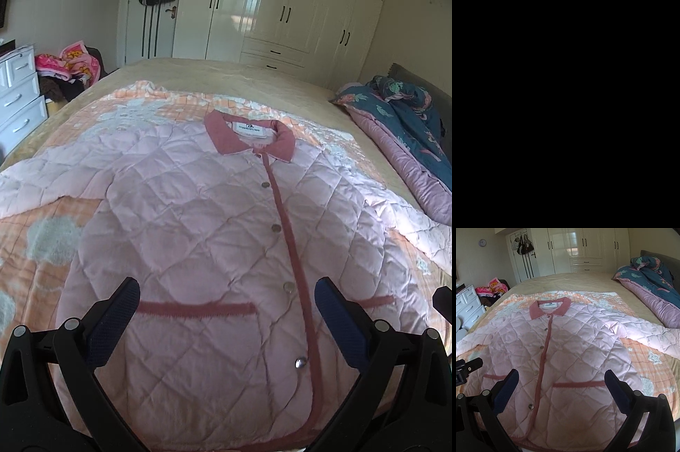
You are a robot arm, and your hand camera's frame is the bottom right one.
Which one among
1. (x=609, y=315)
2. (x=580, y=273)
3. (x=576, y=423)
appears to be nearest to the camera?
(x=576, y=423)

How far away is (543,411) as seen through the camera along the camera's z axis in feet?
0.66

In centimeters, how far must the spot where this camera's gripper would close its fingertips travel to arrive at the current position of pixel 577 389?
13.6

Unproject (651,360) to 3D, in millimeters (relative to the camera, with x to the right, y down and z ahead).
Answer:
(297, 71, 284)

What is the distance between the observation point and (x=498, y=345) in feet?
1.21

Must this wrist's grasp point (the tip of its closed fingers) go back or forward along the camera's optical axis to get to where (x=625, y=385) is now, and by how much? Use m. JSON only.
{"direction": "back", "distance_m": 0.054}

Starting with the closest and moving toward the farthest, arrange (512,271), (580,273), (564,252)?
(580,273), (564,252), (512,271)

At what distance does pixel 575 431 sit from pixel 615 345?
0.27 meters

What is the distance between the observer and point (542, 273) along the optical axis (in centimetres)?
226.4

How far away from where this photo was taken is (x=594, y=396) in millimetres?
215

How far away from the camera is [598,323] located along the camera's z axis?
402 millimetres

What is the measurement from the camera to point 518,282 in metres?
2.89

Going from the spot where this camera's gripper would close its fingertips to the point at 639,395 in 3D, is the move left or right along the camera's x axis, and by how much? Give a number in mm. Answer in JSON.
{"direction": "right", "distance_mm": 62}

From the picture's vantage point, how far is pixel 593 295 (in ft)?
2.24

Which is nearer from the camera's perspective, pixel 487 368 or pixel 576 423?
pixel 576 423

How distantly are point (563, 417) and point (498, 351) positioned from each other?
33.3 cm

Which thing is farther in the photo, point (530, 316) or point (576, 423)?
point (530, 316)

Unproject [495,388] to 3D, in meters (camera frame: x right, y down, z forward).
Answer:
(-0.060, 0.041, 0.066)

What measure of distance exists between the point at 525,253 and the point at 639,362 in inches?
139.53

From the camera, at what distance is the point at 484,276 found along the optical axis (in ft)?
4.76

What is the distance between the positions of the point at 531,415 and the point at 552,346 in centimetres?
22.5

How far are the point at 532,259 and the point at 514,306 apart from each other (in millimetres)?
2728

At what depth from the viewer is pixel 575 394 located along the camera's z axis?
0.739ft

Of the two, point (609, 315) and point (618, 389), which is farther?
point (609, 315)

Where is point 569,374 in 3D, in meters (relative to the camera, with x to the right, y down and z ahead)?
(0.004, 0.090, 0.270)

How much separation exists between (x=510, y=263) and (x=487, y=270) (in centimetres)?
116.8

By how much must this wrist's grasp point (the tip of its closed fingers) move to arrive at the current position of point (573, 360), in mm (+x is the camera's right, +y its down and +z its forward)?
(21, 22, 173)
